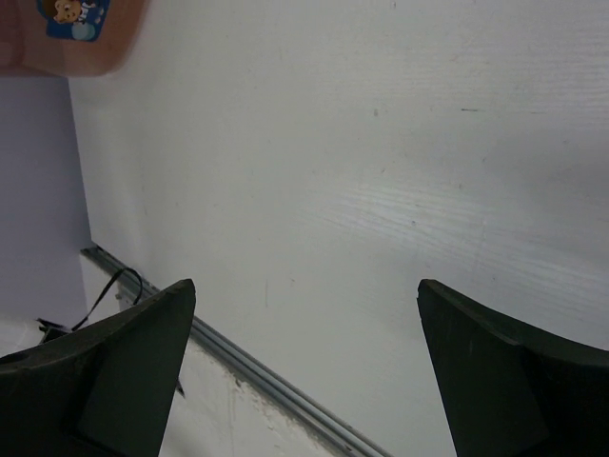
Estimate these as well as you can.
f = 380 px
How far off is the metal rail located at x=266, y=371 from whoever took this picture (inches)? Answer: roughly 15.5 inches
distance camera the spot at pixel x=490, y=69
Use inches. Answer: roughly 7.7 inches
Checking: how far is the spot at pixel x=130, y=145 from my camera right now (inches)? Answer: roughly 20.4 inches
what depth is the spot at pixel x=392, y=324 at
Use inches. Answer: roughly 10.7 inches
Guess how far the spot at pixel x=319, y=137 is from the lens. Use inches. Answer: roughly 11.2 inches
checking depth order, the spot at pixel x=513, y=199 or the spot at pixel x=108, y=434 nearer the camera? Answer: the spot at pixel x=108, y=434
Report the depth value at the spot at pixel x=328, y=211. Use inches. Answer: roughly 11.5 inches
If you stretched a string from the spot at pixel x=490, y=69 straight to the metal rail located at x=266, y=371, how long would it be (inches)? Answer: roughly 13.3 inches
